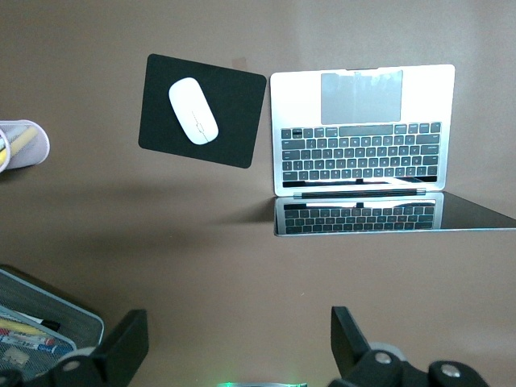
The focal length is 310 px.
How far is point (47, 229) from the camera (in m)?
0.605
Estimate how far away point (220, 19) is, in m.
0.509
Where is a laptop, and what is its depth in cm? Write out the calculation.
Position in the image: (360, 136)
Opposite edges: (273, 153), (447, 146)
Apparent size = √((447 - 273)² + (153 - 146)²) = 174 px
Actual size ≈ 30.1 cm
Depth = focal length × actual size / apparent size = 310 × 30.1 / 174 = 53.6 cm
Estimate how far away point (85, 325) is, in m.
0.605
